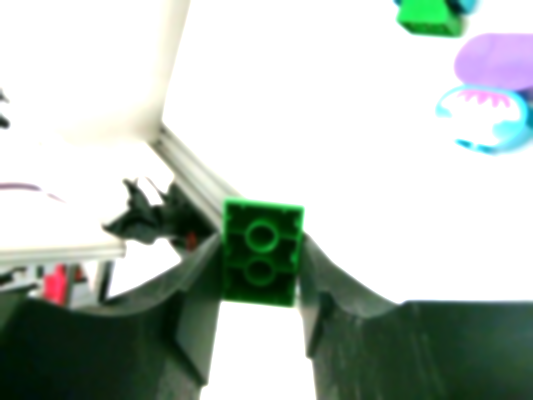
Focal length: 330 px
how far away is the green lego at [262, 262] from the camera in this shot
approx. 142 mm
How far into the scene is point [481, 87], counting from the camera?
approx. 233 mm
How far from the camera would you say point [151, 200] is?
approx. 726 mm
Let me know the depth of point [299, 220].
approx. 133 mm
